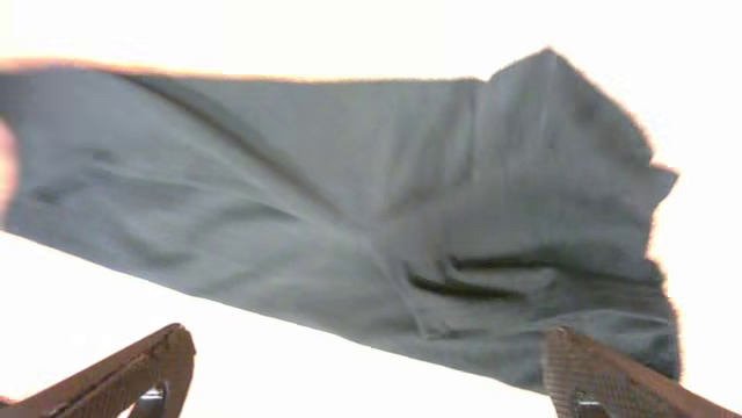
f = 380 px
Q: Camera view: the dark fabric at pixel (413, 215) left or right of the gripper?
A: I'm going with right.
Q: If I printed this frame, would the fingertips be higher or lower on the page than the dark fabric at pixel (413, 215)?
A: The fingertips are lower in the frame.
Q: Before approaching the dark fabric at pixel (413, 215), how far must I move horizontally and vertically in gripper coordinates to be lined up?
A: It's 3cm right and 6cm down.
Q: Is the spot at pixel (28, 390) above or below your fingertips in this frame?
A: The spot at pixel (28, 390) appears below the fingertips in the frame.
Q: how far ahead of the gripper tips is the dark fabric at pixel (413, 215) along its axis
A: I'd say 19cm.
